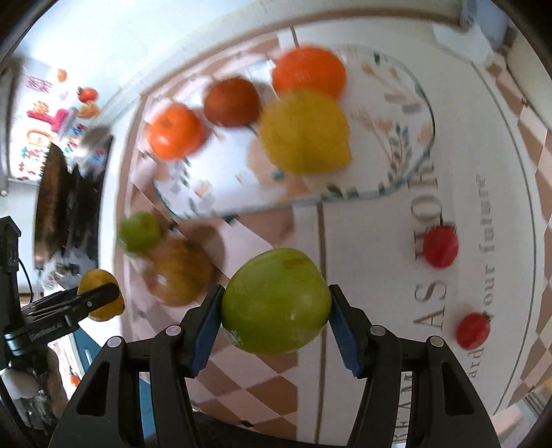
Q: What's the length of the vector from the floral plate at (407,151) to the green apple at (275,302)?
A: around 5.5 inches
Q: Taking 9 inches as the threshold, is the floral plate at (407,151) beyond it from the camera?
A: no
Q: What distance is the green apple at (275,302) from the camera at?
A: around 3.4 inches
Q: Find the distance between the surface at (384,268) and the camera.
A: around 5.8 inches
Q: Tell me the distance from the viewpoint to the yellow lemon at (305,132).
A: around 4.4 inches
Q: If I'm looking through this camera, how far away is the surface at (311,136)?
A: around 4.5 inches
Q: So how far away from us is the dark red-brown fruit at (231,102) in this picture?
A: around 5.9 inches
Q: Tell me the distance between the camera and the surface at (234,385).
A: around 7.4 inches
